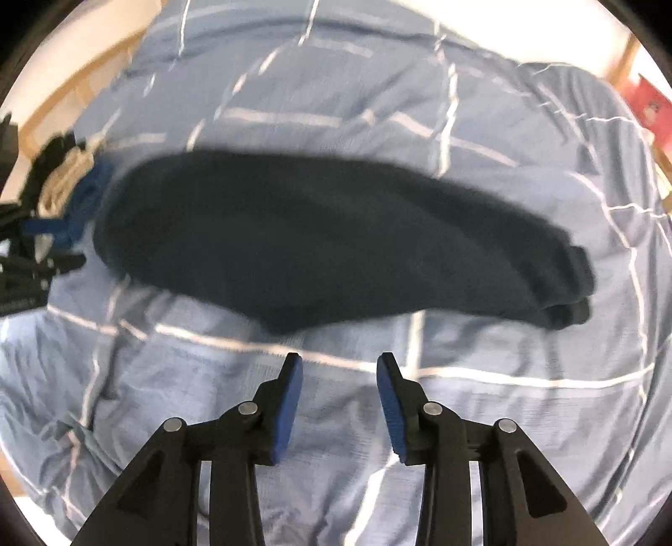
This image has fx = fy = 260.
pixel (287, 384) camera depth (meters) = 0.092
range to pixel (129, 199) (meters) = 0.198
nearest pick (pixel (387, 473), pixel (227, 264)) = pixel (387, 473)
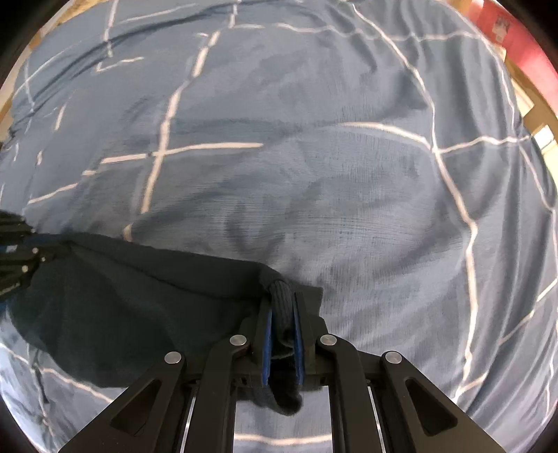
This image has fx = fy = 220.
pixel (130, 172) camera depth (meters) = 0.183
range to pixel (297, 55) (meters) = 0.210
